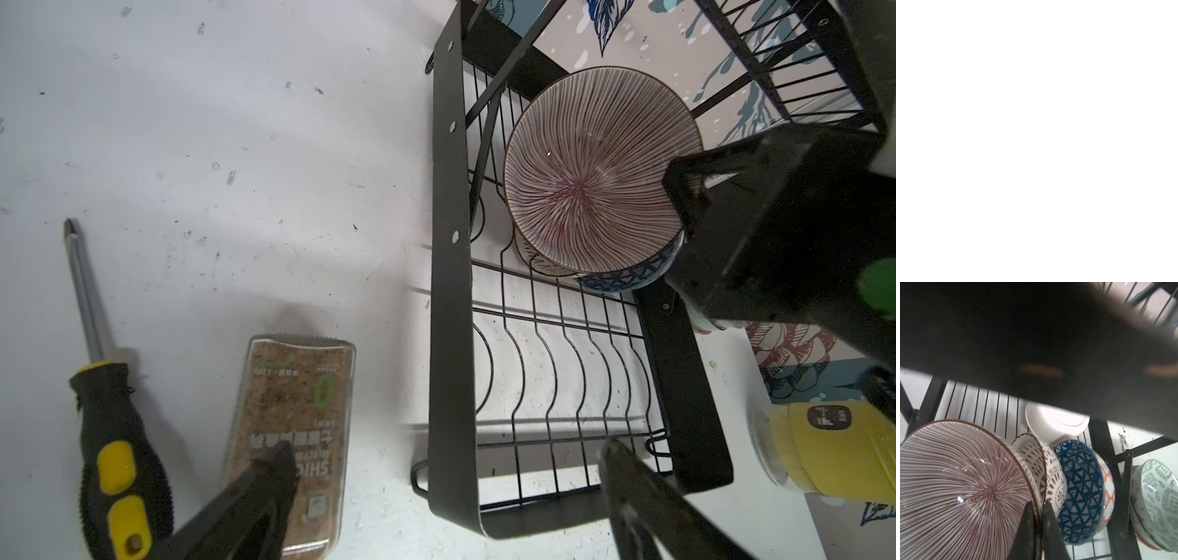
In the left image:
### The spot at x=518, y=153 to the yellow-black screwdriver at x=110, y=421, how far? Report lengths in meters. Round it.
I get 0.27 m.

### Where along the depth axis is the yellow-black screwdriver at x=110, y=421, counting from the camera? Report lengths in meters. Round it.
It's about 0.14 m away.

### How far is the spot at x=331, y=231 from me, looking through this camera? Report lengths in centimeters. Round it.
It's about 23 cm away.

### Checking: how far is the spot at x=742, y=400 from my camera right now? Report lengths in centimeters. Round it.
Close to 49 cm.

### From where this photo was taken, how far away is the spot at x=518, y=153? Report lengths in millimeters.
240 mm.

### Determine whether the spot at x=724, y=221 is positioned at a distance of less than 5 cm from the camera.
no

